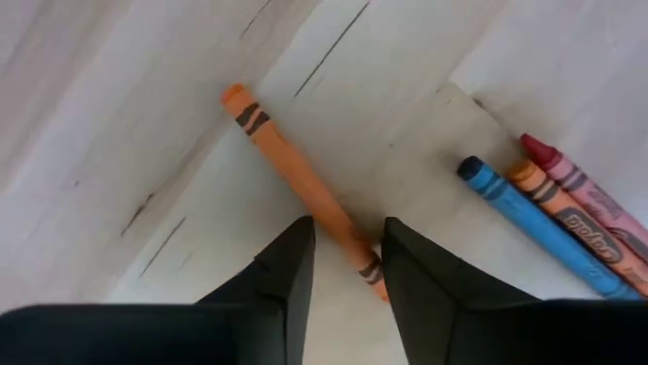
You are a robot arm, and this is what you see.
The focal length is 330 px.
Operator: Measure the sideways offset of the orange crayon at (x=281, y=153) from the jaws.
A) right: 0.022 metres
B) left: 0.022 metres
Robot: B
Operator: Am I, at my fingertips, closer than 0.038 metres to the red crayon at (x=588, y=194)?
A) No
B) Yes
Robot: A
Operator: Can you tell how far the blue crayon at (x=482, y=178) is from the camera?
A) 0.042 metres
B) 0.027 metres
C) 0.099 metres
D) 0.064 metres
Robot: C
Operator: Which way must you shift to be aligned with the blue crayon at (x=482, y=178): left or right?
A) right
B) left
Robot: A
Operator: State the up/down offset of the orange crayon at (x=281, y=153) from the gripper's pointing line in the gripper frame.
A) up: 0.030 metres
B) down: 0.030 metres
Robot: A
